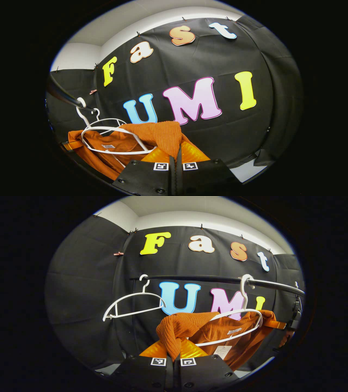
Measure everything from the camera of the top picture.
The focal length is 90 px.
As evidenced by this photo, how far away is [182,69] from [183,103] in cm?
26.8

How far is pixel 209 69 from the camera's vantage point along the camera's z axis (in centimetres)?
52.0

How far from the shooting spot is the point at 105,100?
74.8 centimetres

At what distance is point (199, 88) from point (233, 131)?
0.46 m

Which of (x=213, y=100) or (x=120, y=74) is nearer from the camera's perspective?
(x=213, y=100)

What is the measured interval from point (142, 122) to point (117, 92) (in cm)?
40.6

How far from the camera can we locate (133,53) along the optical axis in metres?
0.65

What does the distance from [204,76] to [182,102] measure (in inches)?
9.87

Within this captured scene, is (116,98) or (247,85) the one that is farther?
(116,98)

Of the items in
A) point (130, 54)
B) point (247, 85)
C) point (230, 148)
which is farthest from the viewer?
point (130, 54)

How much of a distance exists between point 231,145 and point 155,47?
3.761ft

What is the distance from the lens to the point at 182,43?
55.2cm

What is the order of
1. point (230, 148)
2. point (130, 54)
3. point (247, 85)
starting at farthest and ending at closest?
point (130, 54) → point (230, 148) → point (247, 85)

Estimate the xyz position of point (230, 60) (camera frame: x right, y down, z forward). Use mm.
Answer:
(404, -322, 474)

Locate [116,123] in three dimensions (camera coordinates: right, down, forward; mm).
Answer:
(-643, 288, 764)

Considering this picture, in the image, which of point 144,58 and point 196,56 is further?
point 144,58

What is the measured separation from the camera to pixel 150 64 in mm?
617

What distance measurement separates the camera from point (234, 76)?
0.47 meters

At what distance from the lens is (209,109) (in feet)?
1.75

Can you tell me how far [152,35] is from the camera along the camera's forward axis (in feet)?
1.98

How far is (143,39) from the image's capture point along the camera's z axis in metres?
0.62

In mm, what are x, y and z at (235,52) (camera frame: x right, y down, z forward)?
(465, -409, 452)

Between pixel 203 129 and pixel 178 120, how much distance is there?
0.632 ft
